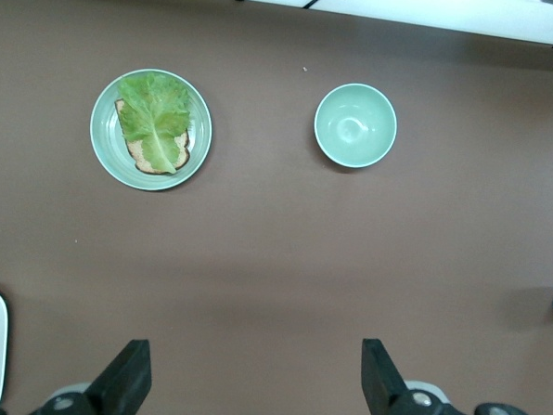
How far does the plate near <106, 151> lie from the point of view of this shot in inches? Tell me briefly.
23.7 inches from the camera.

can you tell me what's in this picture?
a brown tabletop seen from above with a slice of bread topped with lettuce on a light green plate, an empty matching bowl, and two dark gripper parts along the bottom edge.

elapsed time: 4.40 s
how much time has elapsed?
4.40 s have elapsed.

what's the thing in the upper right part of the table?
it's an empty light green bowl.

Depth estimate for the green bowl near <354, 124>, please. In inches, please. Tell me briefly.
24.3 inches.

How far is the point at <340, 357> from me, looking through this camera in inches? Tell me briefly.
The depth is 25.5 inches.

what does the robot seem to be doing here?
making a sandwich

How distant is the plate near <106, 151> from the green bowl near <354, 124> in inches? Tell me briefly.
Looks like 16.6 inches.

